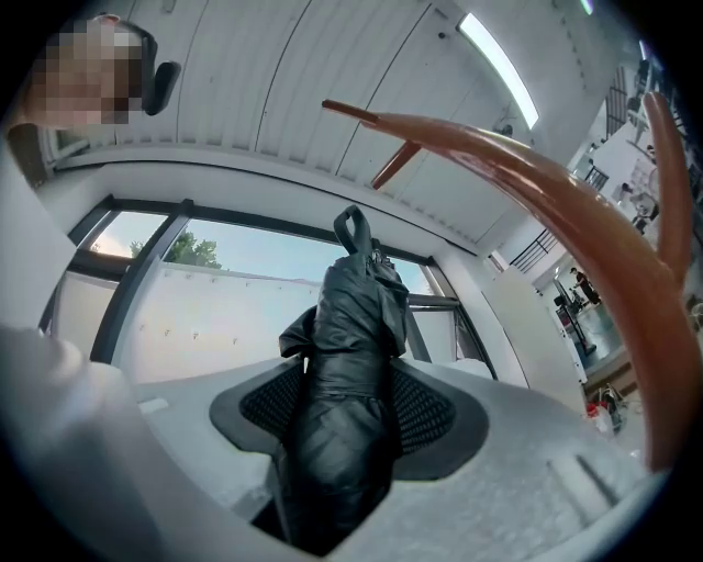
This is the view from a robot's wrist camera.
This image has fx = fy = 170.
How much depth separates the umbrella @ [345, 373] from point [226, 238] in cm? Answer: Roughly 96.6cm
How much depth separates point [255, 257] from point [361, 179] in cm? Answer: Roughly 37.8cm
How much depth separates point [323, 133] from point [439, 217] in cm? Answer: Roughly 86.9cm
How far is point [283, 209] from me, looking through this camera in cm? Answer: Roughly 126.5cm
